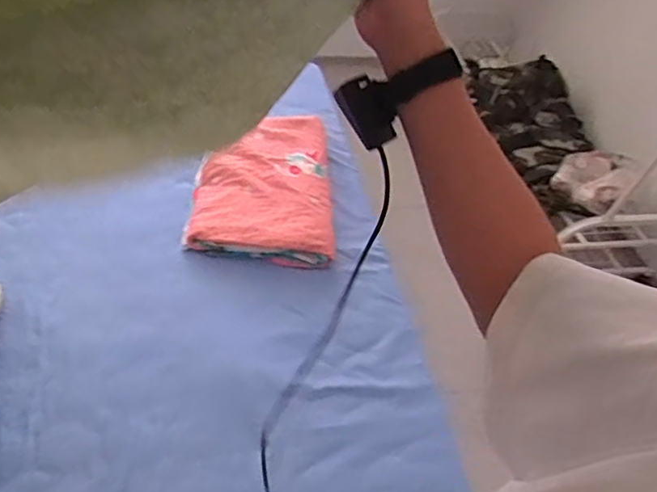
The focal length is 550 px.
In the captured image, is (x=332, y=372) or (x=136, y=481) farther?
(x=332, y=372)

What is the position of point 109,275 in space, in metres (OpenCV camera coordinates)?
(-0.531, 0.073, 1.273)

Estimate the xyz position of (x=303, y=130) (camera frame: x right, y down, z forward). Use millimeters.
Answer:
(-80, -334, 1603)

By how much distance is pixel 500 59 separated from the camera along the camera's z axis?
230.7 centimetres

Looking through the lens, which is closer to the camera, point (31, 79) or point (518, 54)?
point (31, 79)

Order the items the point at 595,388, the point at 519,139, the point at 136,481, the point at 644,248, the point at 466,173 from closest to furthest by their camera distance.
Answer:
1. the point at 595,388
2. the point at 466,173
3. the point at 136,481
4. the point at 644,248
5. the point at 519,139

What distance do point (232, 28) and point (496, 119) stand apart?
1887 millimetres

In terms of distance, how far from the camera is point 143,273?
128.9 centimetres

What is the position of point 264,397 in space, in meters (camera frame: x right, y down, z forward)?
(-0.140, 0.320, 1.162)

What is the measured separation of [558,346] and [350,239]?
1.085 metres

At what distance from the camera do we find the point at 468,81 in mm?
2199

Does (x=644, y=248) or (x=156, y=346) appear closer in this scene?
(x=156, y=346)

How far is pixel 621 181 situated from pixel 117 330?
1.566 meters

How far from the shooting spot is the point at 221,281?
51.83 inches

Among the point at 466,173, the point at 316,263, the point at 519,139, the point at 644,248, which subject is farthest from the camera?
the point at 519,139

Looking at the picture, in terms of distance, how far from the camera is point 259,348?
1236 millimetres

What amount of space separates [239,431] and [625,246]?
1.383 metres

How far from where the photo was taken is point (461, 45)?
8.127 ft

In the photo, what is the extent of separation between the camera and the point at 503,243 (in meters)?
0.551

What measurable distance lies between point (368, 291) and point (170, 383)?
0.530m

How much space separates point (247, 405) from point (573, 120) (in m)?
1.747

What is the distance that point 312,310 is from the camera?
1.315 metres

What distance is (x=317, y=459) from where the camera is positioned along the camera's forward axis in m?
1.104
